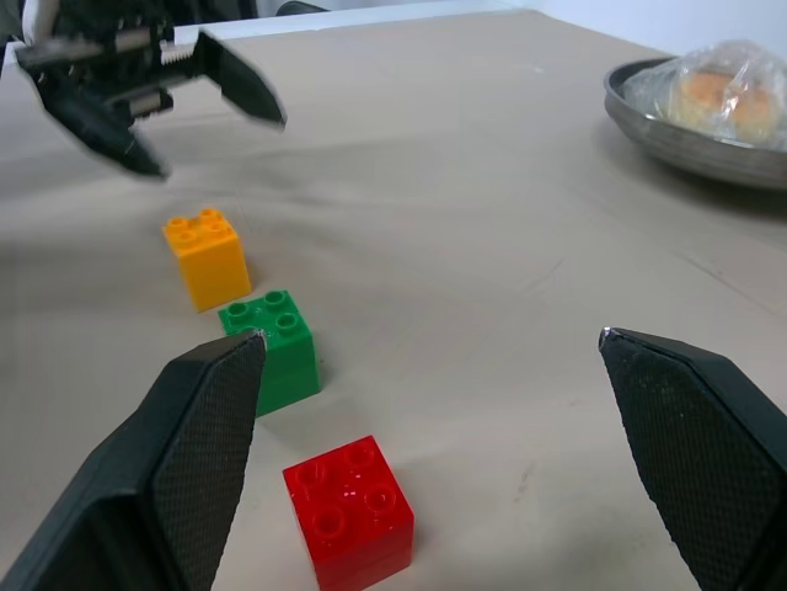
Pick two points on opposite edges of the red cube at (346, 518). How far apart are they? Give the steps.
Actual size ≈ 3.0 cm
Edges: (302, 534), (406, 499)
Size in pixels = √((406 − 302)² + (534 − 499)²) = 110 px
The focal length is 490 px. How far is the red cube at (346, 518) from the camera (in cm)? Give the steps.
Depth = focal length × actual size / size in pixels = 490 × 3.0 / 110 = 13.4 cm
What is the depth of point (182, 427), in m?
0.06
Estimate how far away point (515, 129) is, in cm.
42.2
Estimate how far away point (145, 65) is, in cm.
26.8
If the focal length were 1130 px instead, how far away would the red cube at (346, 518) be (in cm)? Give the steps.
Depth = focal length × actual size / size in pixels = 1130 × 3.0 / 110 = 30.8 cm
